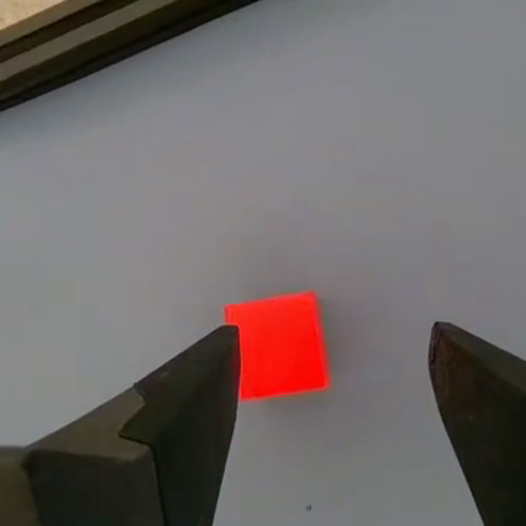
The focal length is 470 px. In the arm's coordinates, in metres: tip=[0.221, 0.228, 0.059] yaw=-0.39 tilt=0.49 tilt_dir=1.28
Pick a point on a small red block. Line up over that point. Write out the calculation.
Small red block: at (279, 347)
Going straight down, the gripper lands at: (329, 345)
Gap right in the image ≈ -0.015 m
Gap up in the image ≈ -0.001 m
Image right, in the arm's axes = (cos(yaw), sin(yaw)) = (cos(-0.39), sin(-0.39)) = (0.925, -0.380)
Image up, in the arm's axes = (-sin(yaw), cos(yaw)) = (0.380, 0.925)
Move = gap right * image right + gap up * image up = -0.015 * (0.925, -0.380) + (-0.001) * (0.380, 0.925) = (-0.014, 0.005) m
Goal = tip + move = (0.221, 0.228) + (-0.014, 0.005) = (0.207, 0.233) m
Length of the move = sqrt((-0.014)^2 + 0.005^2) = 0.015 m
Already lined up (within 0.02 m)? 0.015 < 0.02, so yes
